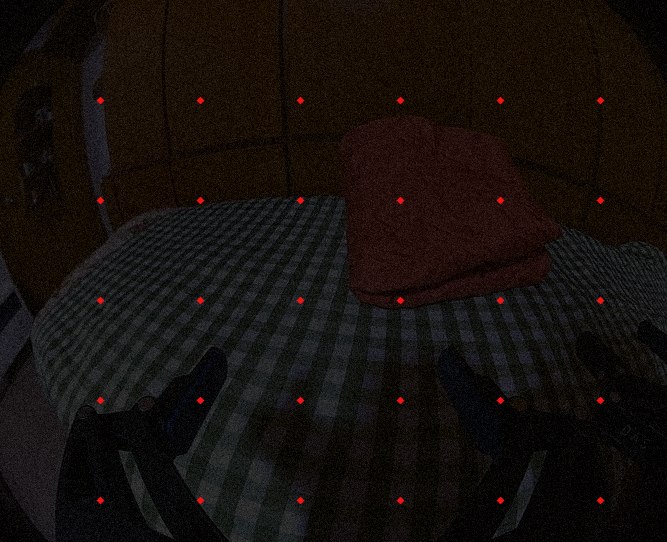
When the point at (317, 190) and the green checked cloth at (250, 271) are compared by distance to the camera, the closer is the green checked cloth at (250, 271).
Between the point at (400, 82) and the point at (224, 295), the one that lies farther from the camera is the point at (400, 82).
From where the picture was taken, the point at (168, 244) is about 433 mm away.
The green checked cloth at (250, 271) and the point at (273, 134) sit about 361 mm from each other.
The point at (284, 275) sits 322 mm from the camera.
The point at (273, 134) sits 505 mm from the camera.
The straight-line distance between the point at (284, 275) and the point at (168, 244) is 298 mm.
